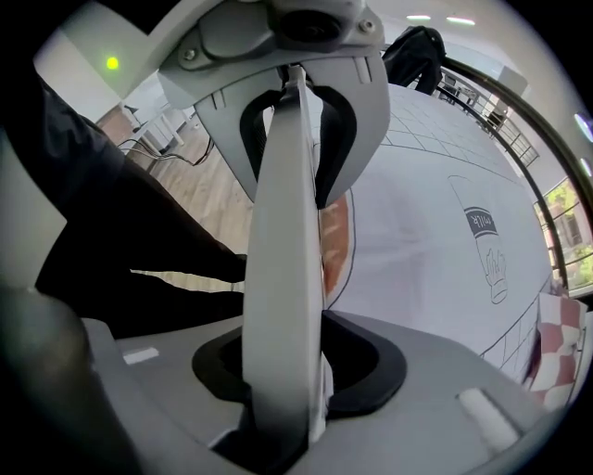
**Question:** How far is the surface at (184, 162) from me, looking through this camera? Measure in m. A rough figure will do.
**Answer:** Approx. 1.44m.

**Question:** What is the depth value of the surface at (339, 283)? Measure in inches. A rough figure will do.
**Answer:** Approx. 4in.

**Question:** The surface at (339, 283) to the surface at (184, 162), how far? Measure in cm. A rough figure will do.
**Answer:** Approx. 230cm.

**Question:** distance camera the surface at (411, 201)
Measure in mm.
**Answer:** Approx. 129mm.

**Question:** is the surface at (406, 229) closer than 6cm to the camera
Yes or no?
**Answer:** No.

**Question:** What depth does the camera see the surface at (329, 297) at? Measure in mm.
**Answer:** Approx. 109mm.

